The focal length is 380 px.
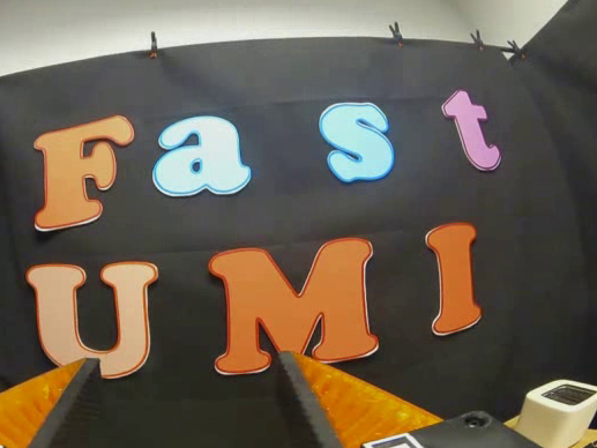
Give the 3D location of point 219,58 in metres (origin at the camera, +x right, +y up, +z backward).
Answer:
(-0.207, 0.560, -0.971)

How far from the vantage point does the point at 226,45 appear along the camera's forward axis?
99.7 cm

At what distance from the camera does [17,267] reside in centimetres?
65.8

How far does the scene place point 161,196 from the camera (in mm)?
787

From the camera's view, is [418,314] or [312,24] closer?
[418,314]

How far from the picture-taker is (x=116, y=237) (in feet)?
2.404

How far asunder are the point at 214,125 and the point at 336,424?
0.885 meters

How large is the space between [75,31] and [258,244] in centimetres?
200.9

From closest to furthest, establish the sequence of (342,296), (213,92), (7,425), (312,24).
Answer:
(7,425) < (342,296) < (213,92) < (312,24)

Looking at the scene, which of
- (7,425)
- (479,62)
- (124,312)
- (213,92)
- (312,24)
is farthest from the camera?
(312,24)

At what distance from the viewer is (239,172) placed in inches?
33.07

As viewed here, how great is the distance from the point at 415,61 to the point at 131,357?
1.238m

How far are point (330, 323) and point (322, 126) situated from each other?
0.541 meters

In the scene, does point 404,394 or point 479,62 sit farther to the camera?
point 479,62

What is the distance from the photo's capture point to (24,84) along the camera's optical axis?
84.7 cm

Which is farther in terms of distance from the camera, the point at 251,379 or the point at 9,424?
the point at 251,379

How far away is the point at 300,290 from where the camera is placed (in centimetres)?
76.4

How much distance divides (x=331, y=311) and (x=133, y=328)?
1.360ft

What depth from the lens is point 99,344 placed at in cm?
64.6

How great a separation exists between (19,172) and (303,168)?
0.741m

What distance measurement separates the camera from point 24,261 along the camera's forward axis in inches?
26.22

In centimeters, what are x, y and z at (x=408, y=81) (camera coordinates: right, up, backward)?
(36.9, 47.2, -102.4)

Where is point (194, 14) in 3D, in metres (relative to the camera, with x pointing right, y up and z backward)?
(-0.535, 1.433, -1.804)
